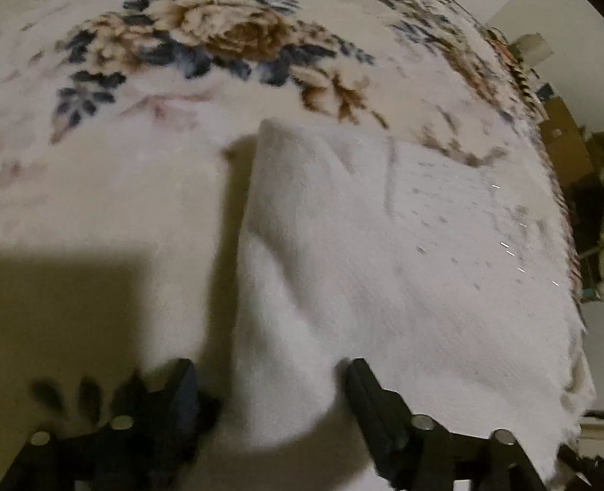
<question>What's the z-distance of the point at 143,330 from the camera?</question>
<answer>0.10 m</answer>
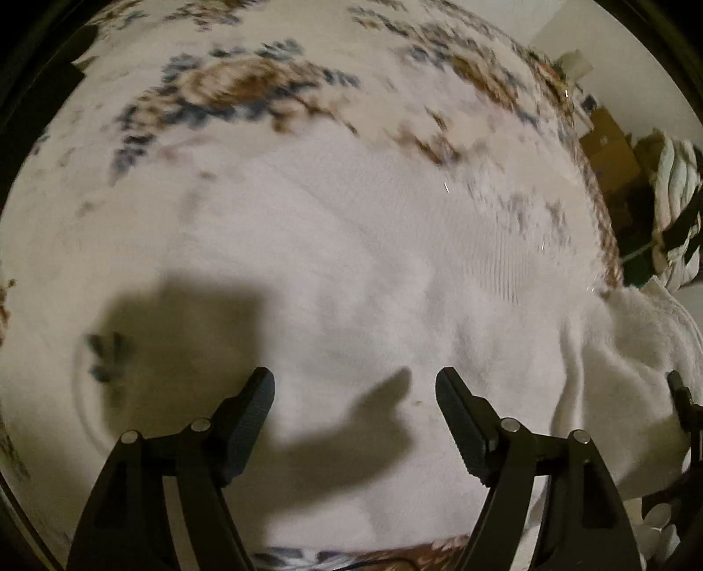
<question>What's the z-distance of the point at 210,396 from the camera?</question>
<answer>0.13 m</answer>
